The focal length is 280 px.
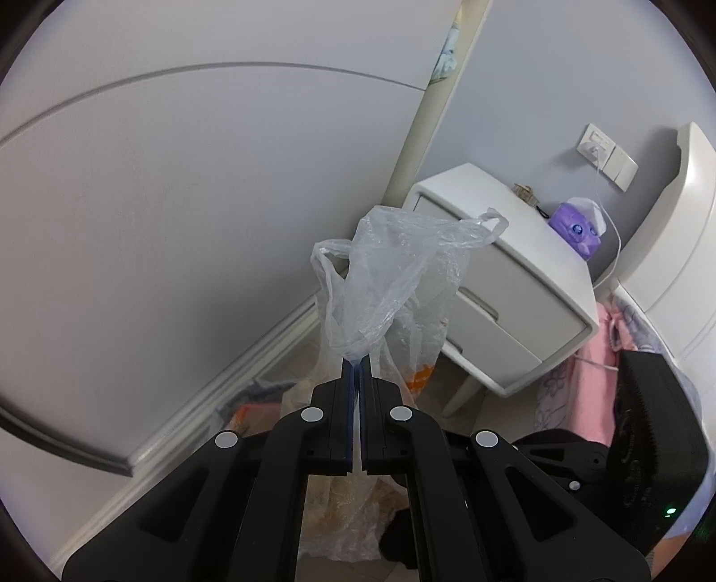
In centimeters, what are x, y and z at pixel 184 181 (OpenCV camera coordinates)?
(-15.9, -10.2, 20.4)

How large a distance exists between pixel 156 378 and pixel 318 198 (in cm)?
38.9

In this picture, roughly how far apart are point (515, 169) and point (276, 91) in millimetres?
601

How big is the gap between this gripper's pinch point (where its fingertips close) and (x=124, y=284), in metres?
0.24

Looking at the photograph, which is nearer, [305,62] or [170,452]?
[305,62]

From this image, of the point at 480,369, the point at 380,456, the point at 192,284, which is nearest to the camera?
the point at 380,456

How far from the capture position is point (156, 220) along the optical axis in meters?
0.20

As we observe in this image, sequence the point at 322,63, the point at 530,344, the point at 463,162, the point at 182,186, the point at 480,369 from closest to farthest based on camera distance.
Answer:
the point at 182,186 → the point at 322,63 → the point at 530,344 → the point at 480,369 → the point at 463,162

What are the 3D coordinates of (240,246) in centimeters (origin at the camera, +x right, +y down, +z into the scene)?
(-15.5, -6.0, 34.2)

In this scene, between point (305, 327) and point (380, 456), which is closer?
point (380, 456)

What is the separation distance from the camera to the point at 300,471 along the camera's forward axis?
5.7 cm

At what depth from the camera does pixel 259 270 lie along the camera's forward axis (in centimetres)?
42.3

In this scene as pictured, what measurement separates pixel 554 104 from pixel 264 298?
2.572 ft

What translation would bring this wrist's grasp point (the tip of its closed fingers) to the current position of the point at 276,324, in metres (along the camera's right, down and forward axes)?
(-0.183, 0.041, 0.484)

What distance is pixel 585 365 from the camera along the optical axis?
0.35m

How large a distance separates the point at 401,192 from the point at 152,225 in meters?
0.67

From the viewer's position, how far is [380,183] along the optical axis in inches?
25.49

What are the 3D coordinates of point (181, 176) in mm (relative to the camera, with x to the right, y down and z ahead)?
(-159, -105, 198)

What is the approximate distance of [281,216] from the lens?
38.5 centimetres

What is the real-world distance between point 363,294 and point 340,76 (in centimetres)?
31.7

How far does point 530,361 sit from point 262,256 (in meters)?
0.52

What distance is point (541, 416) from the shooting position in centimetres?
41.0

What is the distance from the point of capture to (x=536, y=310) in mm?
389

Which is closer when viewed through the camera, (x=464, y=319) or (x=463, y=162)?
(x=464, y=319)

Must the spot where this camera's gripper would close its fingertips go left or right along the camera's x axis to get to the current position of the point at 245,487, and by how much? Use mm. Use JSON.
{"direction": "left", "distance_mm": 30}

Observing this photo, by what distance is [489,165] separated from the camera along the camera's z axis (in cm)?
59.7

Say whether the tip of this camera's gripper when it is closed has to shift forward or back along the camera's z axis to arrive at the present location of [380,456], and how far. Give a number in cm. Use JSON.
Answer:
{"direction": "back", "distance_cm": 6.5}
